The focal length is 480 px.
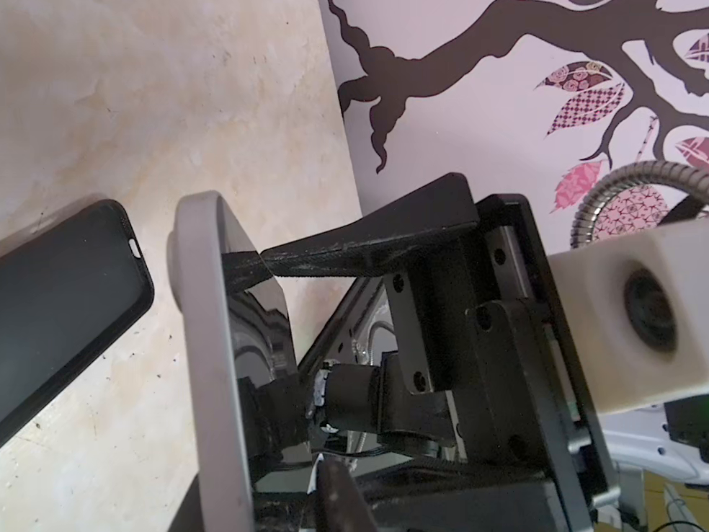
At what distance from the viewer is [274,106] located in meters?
0.485

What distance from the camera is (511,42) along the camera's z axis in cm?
63.8

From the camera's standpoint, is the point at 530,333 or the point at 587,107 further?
the point at 587,107

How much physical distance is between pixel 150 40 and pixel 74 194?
5.15 inches

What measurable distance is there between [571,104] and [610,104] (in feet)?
0.132

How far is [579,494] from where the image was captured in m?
0.171

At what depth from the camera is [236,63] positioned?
0.424m

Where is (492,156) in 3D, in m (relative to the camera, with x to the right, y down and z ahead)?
(0.182, -0.144, 0.700)

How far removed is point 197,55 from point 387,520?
347mm

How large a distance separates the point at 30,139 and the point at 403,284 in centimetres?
20.9

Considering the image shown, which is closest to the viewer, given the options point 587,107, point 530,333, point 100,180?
point 530,333

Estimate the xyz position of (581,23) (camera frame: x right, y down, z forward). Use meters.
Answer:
(0.262, -0.272, 0.610)

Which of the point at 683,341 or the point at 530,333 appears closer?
the point at 683,341

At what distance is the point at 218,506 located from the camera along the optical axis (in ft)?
0.238

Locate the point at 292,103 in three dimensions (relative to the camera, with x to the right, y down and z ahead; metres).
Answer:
(-0.072, -0.171, 0.524)

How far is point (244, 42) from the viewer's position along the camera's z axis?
17.27 inches

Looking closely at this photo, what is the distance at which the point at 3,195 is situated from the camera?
0.719 feet

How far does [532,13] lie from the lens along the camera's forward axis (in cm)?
61.9

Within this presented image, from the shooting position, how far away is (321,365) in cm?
53.2

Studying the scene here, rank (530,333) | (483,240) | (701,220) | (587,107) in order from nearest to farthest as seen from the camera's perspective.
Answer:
(701,220), (530,333), (483,240), (587,107)

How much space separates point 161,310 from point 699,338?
0.295 m

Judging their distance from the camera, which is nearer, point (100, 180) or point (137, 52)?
point (100, 180)

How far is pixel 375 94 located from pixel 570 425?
23.82 inches
